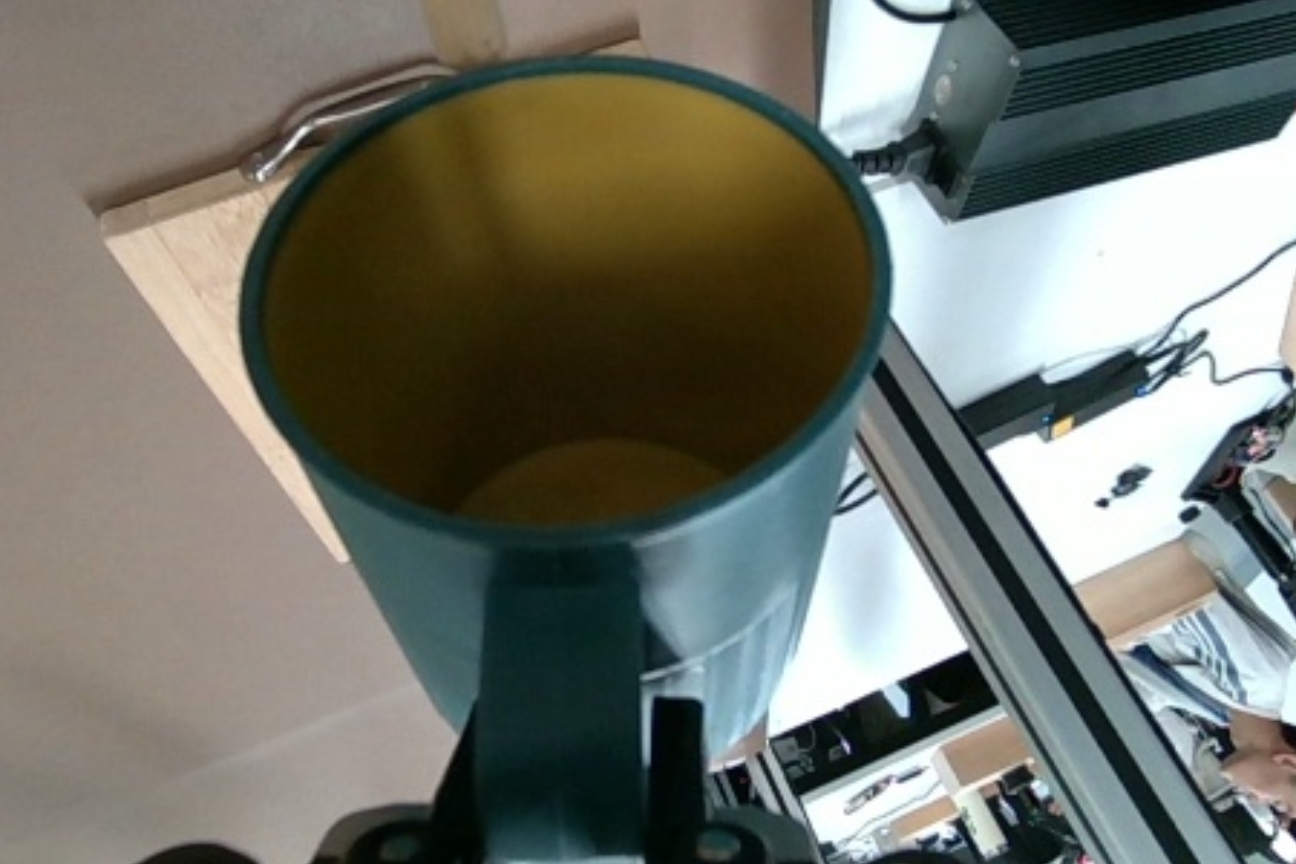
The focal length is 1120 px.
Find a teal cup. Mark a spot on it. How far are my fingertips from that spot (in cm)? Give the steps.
Where the fingertips would meet: pixel (584, 803), depth ≈ 16.4 cm
Teal cup: pixel (565, 309), depth ≈ 18.6 cm
Forward = object depth − fingertip depth = 18.6 − 16.4 = 2.2 cm
Right of the fingertips ≈ -0.4 cm
Down from the fingertips ≈ -7.4 cm
Total distance = √(forward² + right² + down²) = √(2.2² + (-0.4)² + (-7.4)²) = 7.7 cm
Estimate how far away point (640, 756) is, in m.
0.113
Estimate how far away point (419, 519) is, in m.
0.116
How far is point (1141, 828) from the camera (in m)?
0.439
